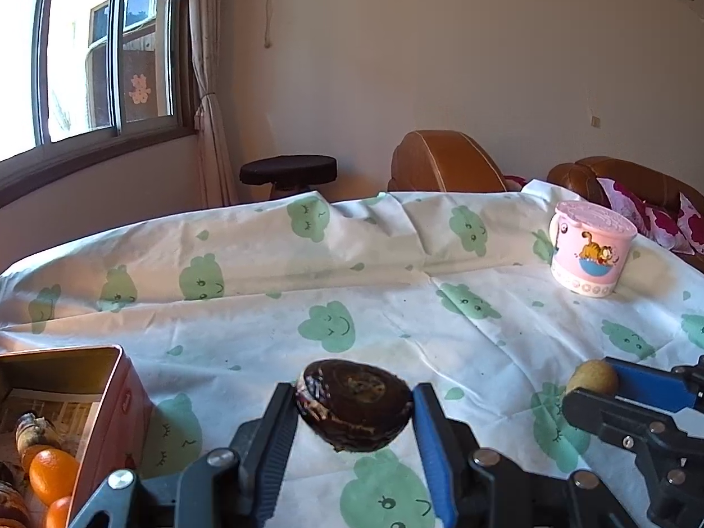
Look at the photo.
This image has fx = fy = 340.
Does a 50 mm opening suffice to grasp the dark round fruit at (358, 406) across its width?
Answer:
Yes
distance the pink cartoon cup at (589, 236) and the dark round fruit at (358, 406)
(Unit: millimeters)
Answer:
Approx. 315 mm
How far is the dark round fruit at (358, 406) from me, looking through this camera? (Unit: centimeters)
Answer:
Approx. 10.5 cm
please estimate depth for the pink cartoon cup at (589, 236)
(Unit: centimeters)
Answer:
Approx. 28.4 cm
